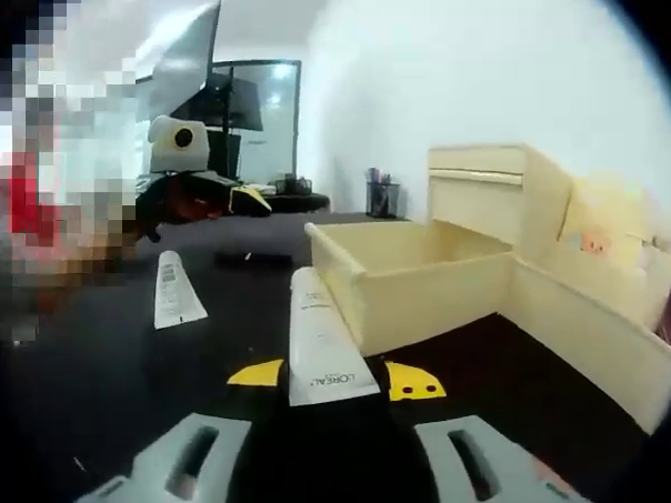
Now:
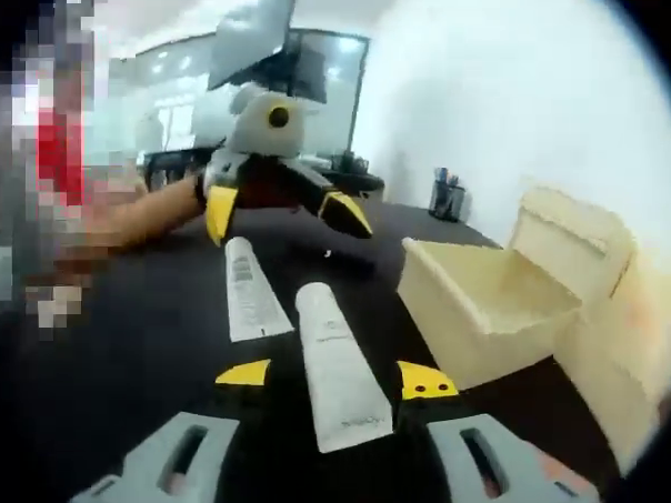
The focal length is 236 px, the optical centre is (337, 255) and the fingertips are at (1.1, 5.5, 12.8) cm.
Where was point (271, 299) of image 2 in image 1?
[190, 294]
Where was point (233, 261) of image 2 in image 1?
[162, 269]
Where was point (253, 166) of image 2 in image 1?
[168, 181]
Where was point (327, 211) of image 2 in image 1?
[234, 204]
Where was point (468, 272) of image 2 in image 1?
[381, 248]
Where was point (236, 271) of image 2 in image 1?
[162, 275]
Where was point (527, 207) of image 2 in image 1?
[435, 172]
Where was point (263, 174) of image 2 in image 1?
[178, 188]
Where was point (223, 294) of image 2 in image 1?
[155, 297]
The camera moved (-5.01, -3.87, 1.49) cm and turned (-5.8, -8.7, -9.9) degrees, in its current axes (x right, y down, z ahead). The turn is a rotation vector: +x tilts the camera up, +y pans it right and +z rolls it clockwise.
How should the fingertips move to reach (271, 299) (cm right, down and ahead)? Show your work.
In image 1: (190, 294)
Lens distortion: large, but it mostly cancels out here
Without the rotation = (190, 294) rotated by (5.8, 8.7, 9.9) degrees = (234, 247)
Parallax in y = 247 - 299 = -52 px
Pixels from centre = 247 - 255 = -8 px
Depth = (focal length * move down - pixels from centre * move ahead) / parallax = (236 * (-3.87) - (-8) * 1.49) / (-52) = (-913.32 - (-11.92)) / (-52) = -901.4 / (-52) = 17.3 cm
Right of the camera ≈ -5.0 cm
Down from the camera ≈ 3.3 cm
Offset = (right, down, depth) - fingertips = (-5.0, 3.3, 17.3) - (1.1, 5.5, 12.8) = (-6.1, -2.2, 4.5) cm
Is that point where the fingertips would close? no
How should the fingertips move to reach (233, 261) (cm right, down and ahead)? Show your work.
In image 1: (162, 269)
Lens distortion: too large to triangulate
Depth ≈ 19.1 cm
Right of the camera ≈ -9.0 cm
Down from the camera ≈ 0.5 cm
Offset = (right, down, depth) - fingertips = (-9.0, 0.5, 19.1) - (1.1, 5.5, 12.8) = (-10.1, -5.0, 6.3) cm
Is that point where the fingertips would close? no
